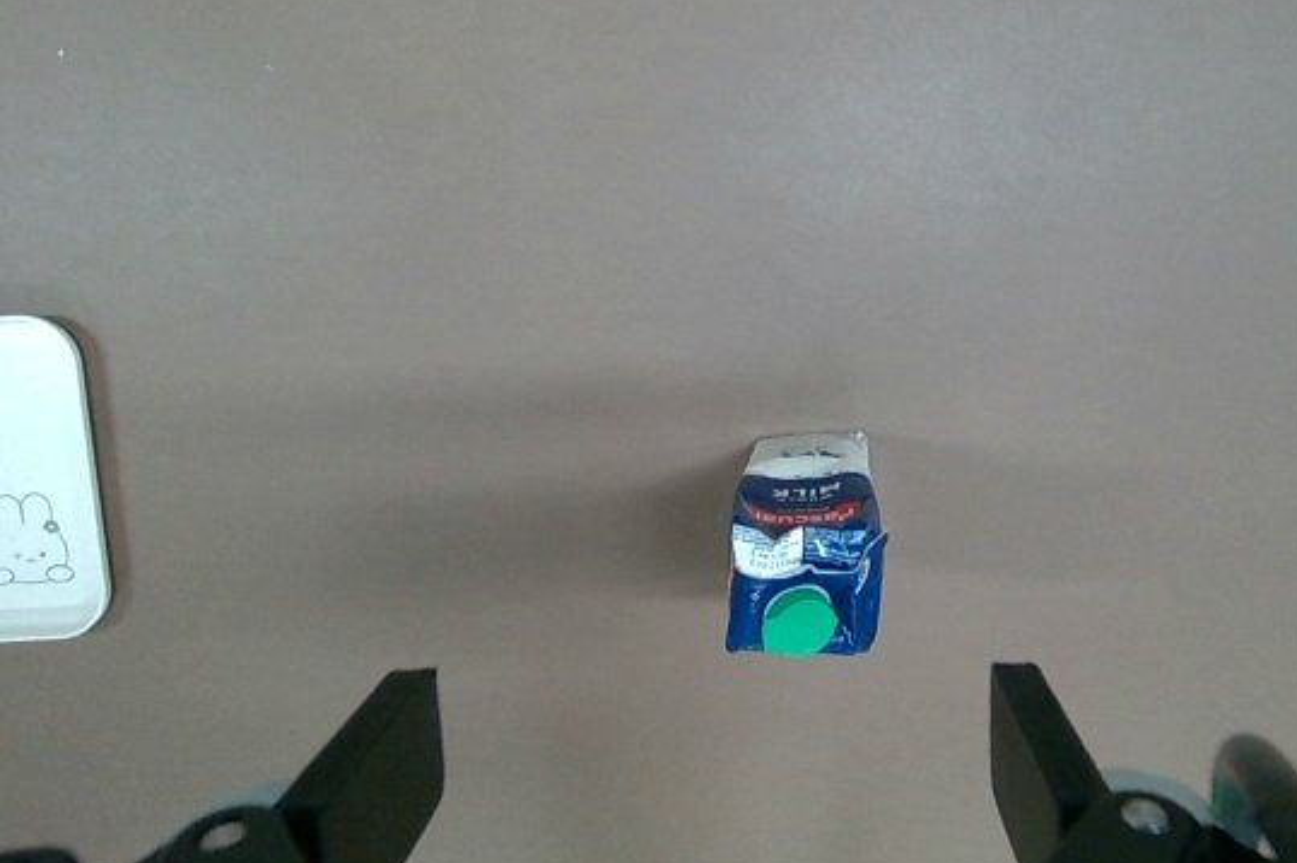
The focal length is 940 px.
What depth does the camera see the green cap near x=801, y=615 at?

approximately 0.417 meters

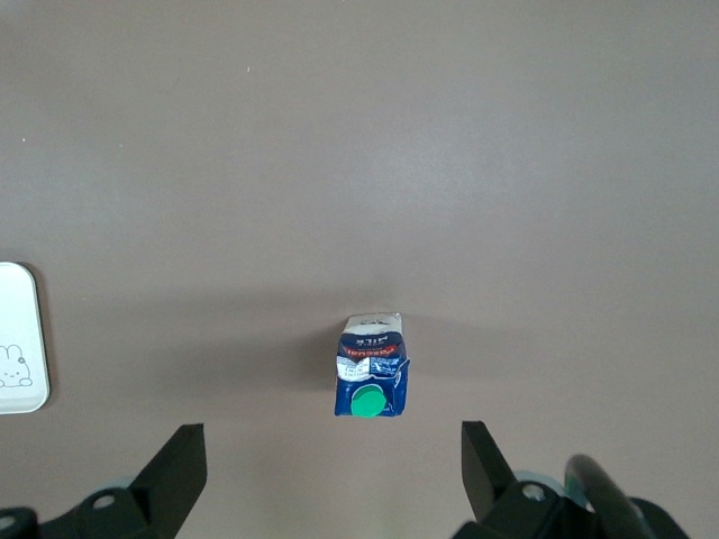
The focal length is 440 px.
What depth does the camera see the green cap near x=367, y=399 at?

approximately 0.417 meters

